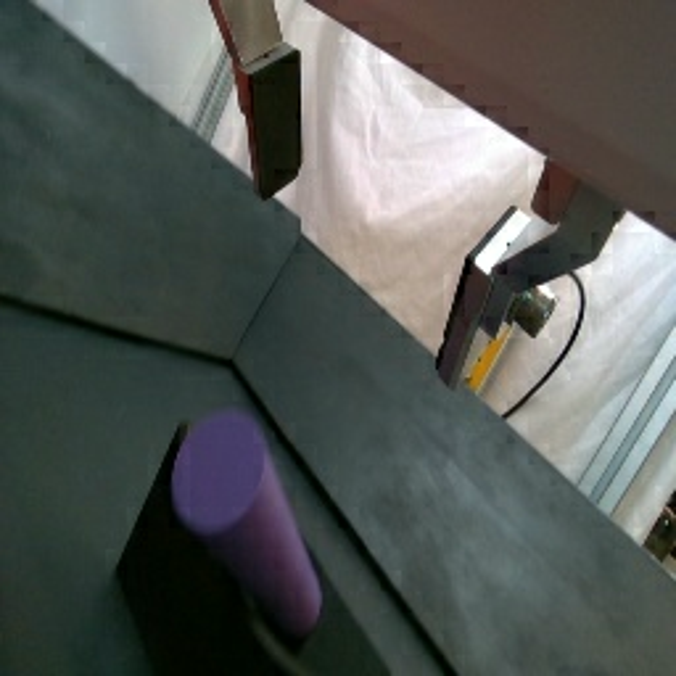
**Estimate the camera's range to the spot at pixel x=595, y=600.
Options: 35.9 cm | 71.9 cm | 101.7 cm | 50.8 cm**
35.9 cm

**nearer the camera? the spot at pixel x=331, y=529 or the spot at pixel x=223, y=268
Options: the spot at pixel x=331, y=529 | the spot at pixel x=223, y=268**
the spot at pixel x=331, y=529

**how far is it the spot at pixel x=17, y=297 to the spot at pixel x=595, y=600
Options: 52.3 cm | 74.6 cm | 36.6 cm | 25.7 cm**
52.3 cm

